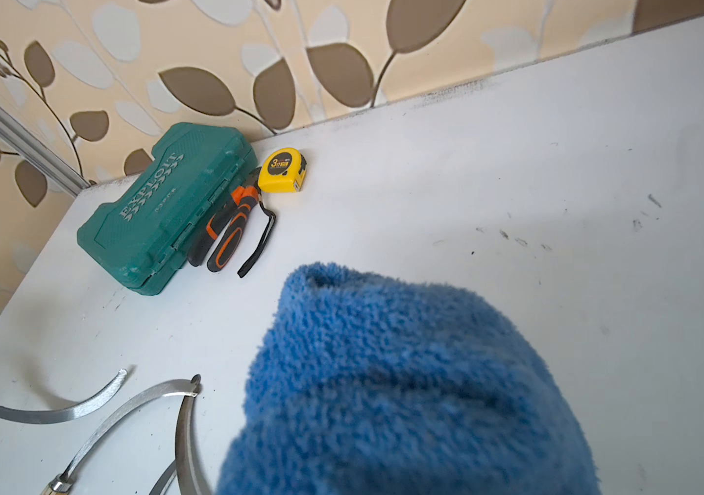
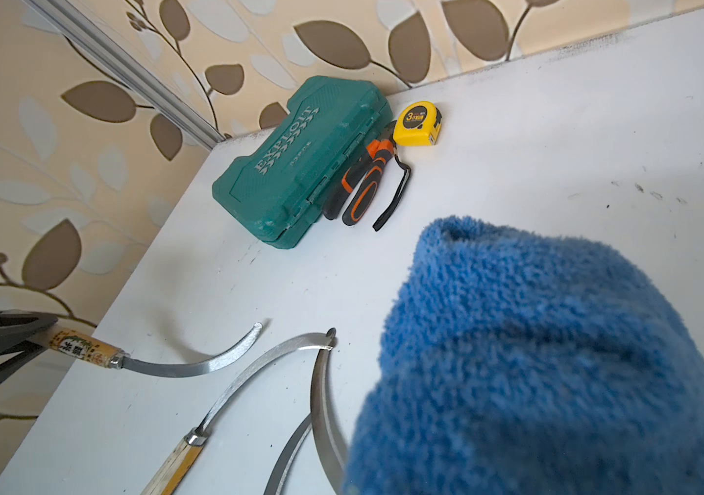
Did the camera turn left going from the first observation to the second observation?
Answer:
yes
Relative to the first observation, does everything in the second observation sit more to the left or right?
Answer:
right
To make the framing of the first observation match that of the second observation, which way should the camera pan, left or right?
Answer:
left
